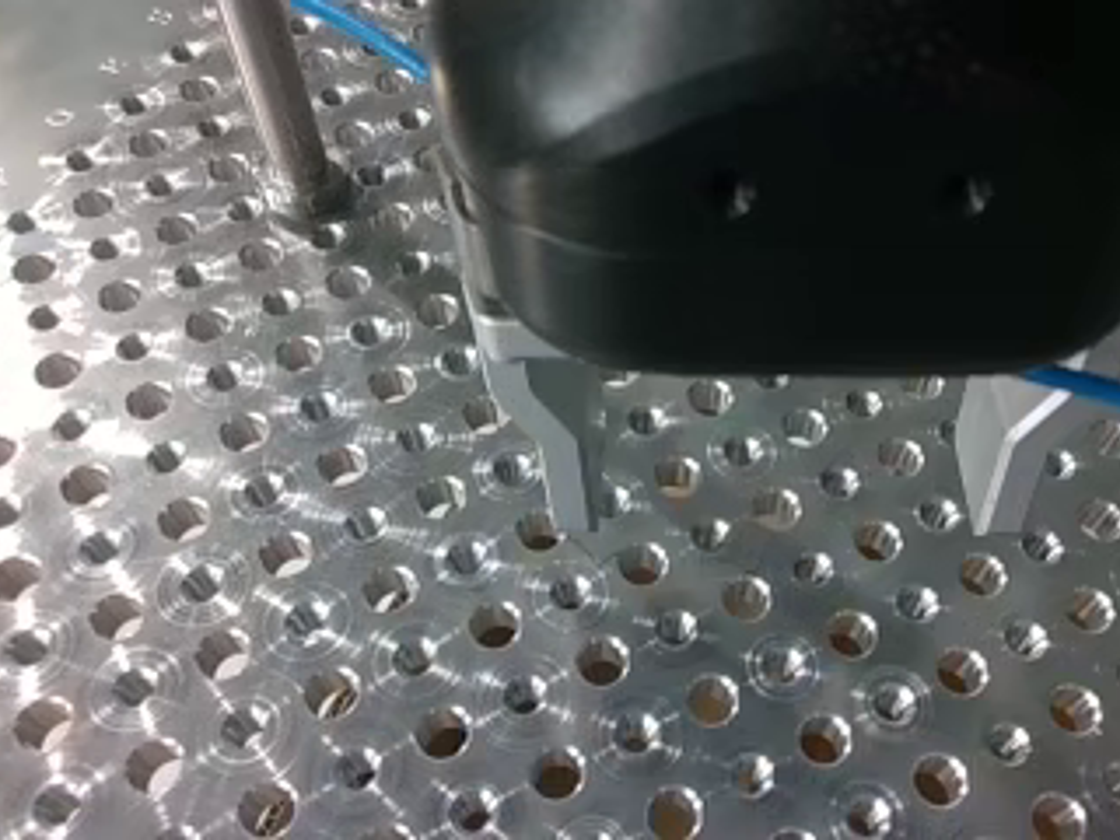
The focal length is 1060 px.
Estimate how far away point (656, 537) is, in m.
0.20
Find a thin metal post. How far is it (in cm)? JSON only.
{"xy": [281, 113], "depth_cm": 21.3}
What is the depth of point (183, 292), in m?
0.22
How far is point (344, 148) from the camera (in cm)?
24.5
